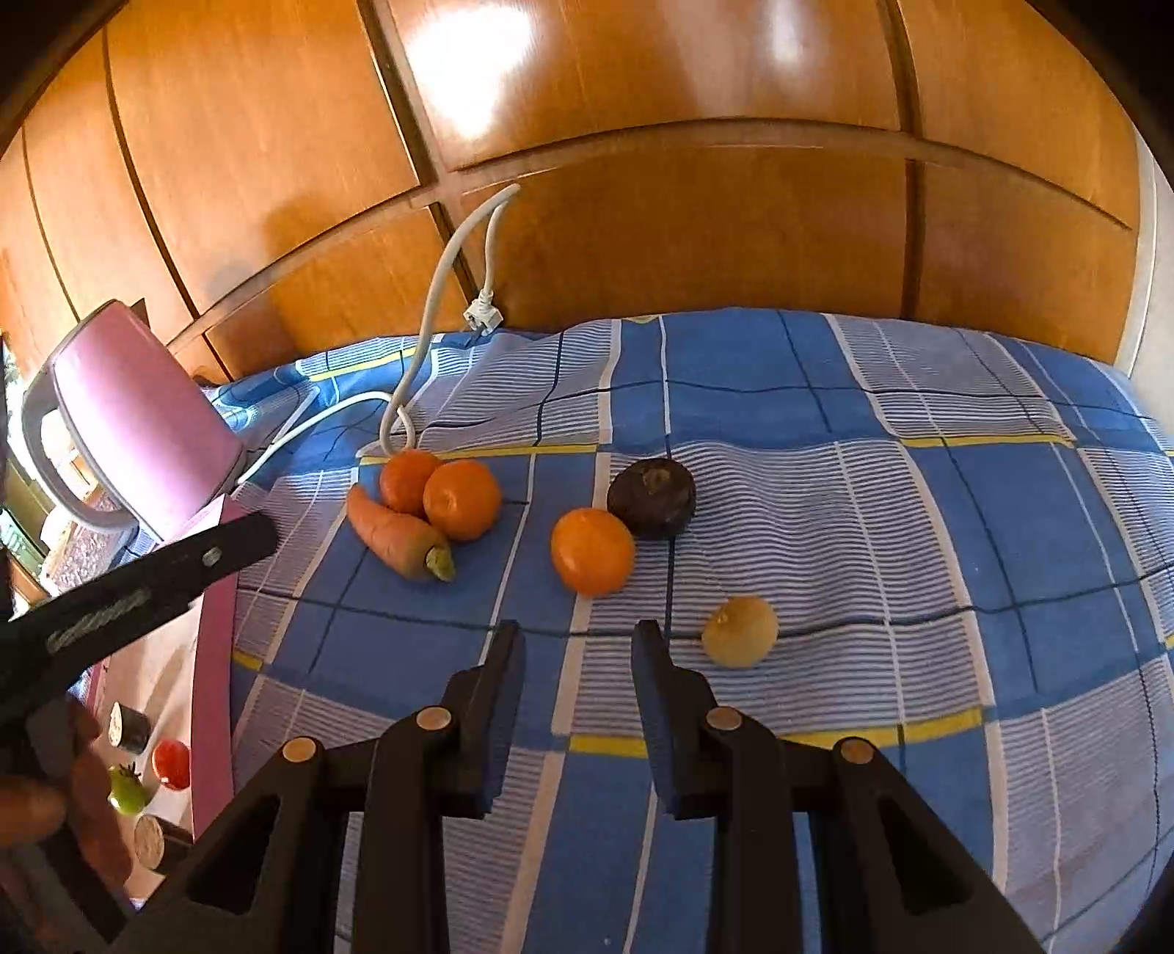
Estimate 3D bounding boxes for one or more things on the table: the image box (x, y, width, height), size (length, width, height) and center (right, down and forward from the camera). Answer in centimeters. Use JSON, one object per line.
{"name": "yellow potato", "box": [702, 596, 77, 72], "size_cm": [2.6, 2.2, 1.8], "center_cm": [5.6, 5.7, 14.9]}
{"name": "orange fruit", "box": [550, 508, 85, 89], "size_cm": [3.4, 3.0, 2.3], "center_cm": [0.4, 3.3, 18.6]}

